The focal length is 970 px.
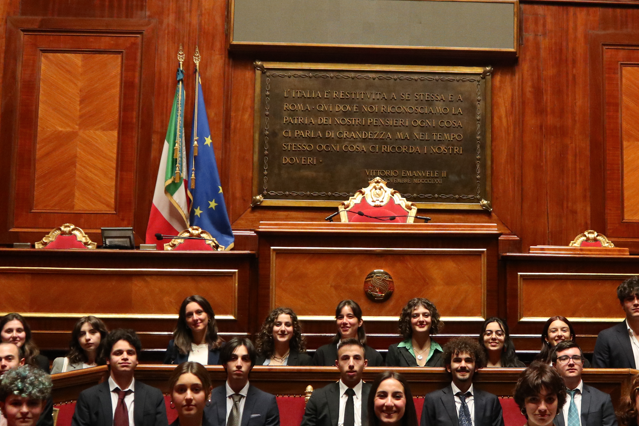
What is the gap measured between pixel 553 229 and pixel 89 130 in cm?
418

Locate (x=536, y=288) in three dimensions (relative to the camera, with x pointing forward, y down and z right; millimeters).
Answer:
(6662, 524, 1505)

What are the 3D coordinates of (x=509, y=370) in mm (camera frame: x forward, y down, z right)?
(4934, 814, 978)

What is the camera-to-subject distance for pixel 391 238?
21.8ft

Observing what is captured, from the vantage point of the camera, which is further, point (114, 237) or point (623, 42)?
point (623, 42)

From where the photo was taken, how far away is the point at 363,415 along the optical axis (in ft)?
14.7

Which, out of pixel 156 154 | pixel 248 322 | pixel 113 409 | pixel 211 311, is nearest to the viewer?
pixel 113 409

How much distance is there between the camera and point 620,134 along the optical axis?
8.63 meters

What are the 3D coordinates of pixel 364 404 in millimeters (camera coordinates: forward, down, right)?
(4501, 889, 210)

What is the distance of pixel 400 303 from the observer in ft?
21.5

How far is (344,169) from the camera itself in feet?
28.9

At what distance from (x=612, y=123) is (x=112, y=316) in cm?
474

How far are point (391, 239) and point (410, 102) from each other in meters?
2.52

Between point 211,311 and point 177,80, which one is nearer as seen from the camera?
point 211,311

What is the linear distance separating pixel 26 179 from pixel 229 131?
1792 mm

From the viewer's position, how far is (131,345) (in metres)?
4.46

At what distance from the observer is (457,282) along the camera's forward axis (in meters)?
6.63

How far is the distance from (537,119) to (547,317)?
2.62m

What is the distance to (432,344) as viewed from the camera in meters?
5.68

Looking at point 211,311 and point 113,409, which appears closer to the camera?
point 113,409

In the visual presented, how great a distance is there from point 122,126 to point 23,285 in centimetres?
242

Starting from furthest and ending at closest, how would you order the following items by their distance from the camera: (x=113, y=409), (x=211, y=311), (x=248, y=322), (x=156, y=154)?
(x=156, y=154), (x=248, y=322), (x=211, y=311), (x=113, y=409)

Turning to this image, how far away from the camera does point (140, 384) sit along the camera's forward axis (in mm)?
4559
